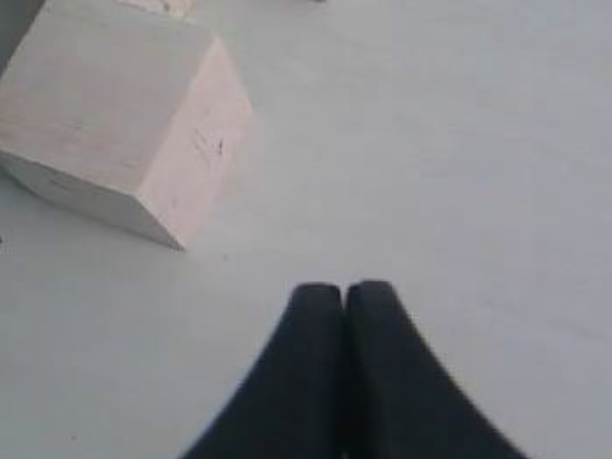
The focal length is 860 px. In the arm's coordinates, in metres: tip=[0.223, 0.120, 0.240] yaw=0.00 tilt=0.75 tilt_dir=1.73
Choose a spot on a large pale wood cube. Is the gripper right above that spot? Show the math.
Large pale wood cube: pixel (115, 113)
Spot straight below the gripper: (411, 424)
Error right in the picture ≈ -0.114 m
Error up in the picture ≈ 0.114 m
Picture right, in the arm's axes = (cos(yaw), sin(yaw)) = (cos(0.00), sin(0.00)) = (1.000, 0.000)
Picture up, in the arm's axes = (-sin(yaw), cos(yaw)) = (0.000, 1.000)
Move = error right × picture right + error up × picture up = -0.114 × (1.000, 0.000) + 0.114 × (0.000, 1.000) = (-0.114, 0.114) m
Target = tip + move = (0.223, 0.120) + (-0.114, 0.114) = (0.109, 0.234) m
Length of the move = √((-0.114)² + 0.114²) = 0.161 m
Lined up (within 0.02 m)? 0.161 ≥ 0.02, so no
